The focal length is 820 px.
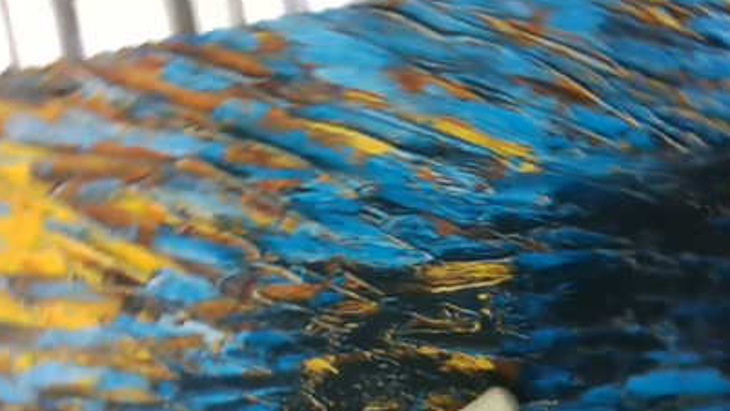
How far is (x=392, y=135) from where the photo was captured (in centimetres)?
29.3

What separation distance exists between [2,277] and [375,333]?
133mm

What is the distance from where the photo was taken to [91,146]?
11.66 inches

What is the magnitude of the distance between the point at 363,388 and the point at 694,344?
123 mm

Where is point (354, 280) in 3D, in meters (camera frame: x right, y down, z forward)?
(-0.004, 0.027, 0.296)

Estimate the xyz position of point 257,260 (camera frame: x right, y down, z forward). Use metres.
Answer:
(-0.038, 0.020, 0.297)

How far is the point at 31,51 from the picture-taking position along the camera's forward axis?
0.972 ft

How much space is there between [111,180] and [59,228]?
2.5cm

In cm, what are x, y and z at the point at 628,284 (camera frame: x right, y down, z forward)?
(9.6, 2.9, 29.3)

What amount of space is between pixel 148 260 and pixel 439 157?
0.361ft

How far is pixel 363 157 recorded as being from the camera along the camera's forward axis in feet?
0.964

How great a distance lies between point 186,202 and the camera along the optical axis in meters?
0.296

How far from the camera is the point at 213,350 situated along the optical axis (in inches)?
11.80

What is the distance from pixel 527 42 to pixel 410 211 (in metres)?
0.073

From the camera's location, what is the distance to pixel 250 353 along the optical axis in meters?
0.299

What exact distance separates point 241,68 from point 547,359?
15.1 centimetres

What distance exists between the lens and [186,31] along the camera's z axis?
0.295m

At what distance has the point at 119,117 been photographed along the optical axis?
29.5cm
